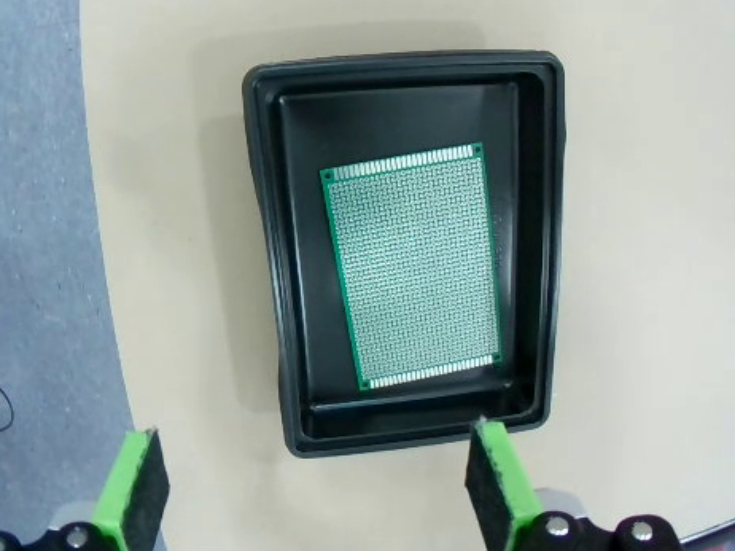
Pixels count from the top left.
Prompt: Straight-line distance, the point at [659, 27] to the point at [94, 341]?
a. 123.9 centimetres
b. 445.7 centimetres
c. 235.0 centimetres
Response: a

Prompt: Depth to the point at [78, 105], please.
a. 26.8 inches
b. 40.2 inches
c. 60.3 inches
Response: b

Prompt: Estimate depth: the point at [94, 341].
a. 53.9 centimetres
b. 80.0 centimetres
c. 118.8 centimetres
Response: c

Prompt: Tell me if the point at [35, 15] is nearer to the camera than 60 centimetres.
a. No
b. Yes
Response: a

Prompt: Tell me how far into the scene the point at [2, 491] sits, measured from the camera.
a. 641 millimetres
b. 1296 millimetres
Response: b

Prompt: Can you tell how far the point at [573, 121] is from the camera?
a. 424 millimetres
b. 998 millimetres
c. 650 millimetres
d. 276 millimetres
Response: d

